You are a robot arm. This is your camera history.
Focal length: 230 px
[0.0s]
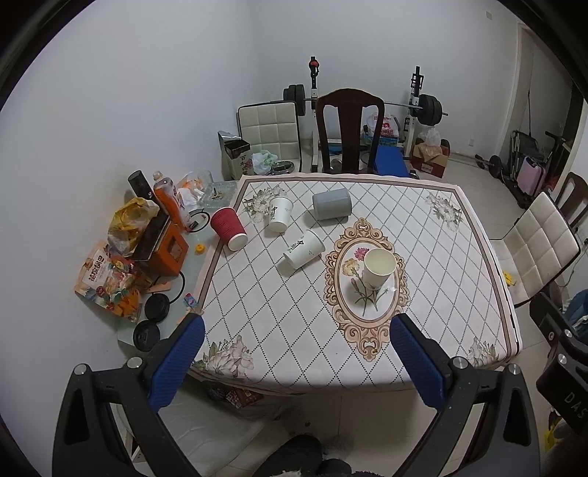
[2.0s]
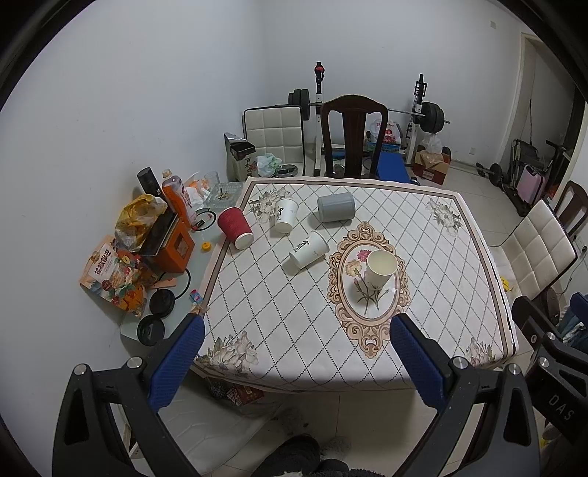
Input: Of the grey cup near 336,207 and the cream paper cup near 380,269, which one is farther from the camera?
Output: the grey cup
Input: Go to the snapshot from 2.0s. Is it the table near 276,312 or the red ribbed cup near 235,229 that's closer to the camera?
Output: Should be the table.
